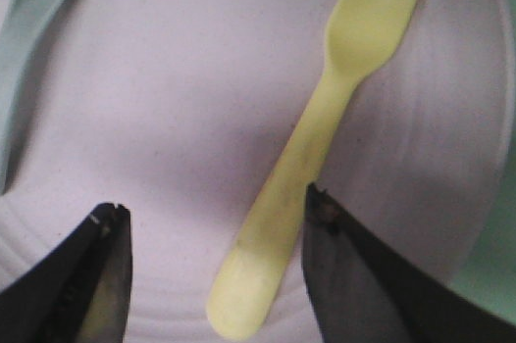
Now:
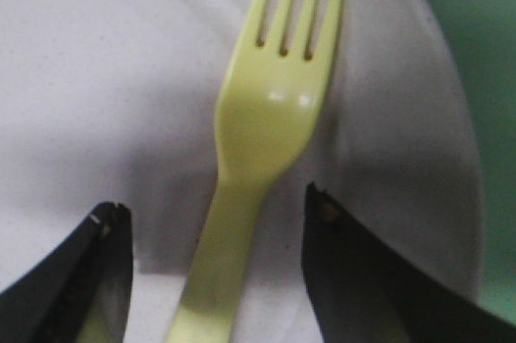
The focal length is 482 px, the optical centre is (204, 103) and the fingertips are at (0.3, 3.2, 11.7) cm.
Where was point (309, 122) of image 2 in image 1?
[394, 40]
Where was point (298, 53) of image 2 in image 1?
out of view
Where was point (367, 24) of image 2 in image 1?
out of view
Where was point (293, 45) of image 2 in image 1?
out of view
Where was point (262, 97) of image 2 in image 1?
[362, 21]
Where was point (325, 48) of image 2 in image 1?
out of view
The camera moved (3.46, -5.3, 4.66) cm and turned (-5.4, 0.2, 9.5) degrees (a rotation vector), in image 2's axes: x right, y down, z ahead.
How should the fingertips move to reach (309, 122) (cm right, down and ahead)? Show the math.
Match in image 1: (394, 40)
Lens distortion: small
With the camera's turn undone = (394, 40) rotated by (5.4, -0.2, -9.5) degrees = (379, -38)
Disparity in y = -38 - 122 = -160 px
Pixels from centre = -38 - 103 = -141 px
Depth = (focal length * move down - pixels from centre * move ahead) / disparity = (482 * (-5.3) - (-141) * 4.66) / (-160) = (-2554.6 - (-657.06)) / (-160) = -1897.54 / (-160) = 11.9 cm
Right of the camera = (x - centre x) * depth / focal length = (309 - 204) * 11.9 / 482 = 2.6 cm
Down from the camera = (y - centre y) * depth / focal length = (122 - 103) * 11.9 / 482 = 0.5 cm
From the fingertips = (right, down, depth) - fingertips = (2.6, 0.5, 11.9) - (0.3, 3.2, 11.7) = (2.3, -2.7, 0.2) cm
Between the fingers? no
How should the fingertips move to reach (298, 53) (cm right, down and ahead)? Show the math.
Match in image 1: out of view, so can't triangulate
Depth by eye ≈ 11.5 cm
Right of the camera = (x - centre x) * depth / focal length = (298 - 204) * 11.5 / 482 = 2.2 cm
Down from the camera = (y - centre y) * depth / focal length = (53 - 103) * 11.5 / 482 = -1.2 cm
From the fingertips = (right, down, depth) - fingertips = (2.2, -1.2, 11.5) - (0.3, 3.2, 11.7) = (1.9, -4.4, -0.2) cm
Between the fingers? no
